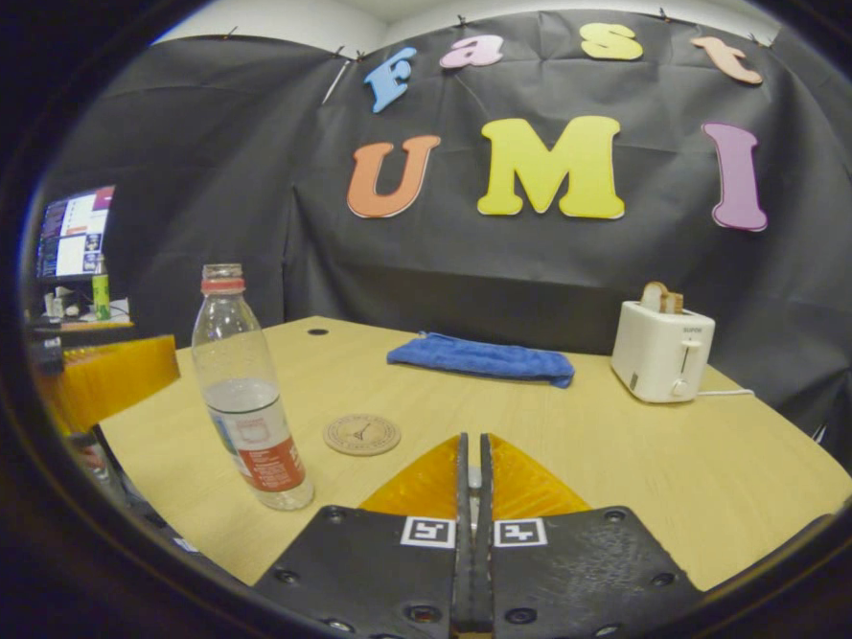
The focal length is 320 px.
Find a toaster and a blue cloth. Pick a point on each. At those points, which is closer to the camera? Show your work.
Toaster: at (661, 352), depth ~ 43.6 cm
Blue cloth: at (482, 359), depth ~ 58.9 cm
Compare the depths: 43.6 < 58.9
Answer: toaster
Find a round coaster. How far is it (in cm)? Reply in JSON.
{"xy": [360, 434], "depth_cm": 33.1}
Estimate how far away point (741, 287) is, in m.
0.540
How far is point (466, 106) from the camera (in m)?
0.769
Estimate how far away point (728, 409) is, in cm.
39.6
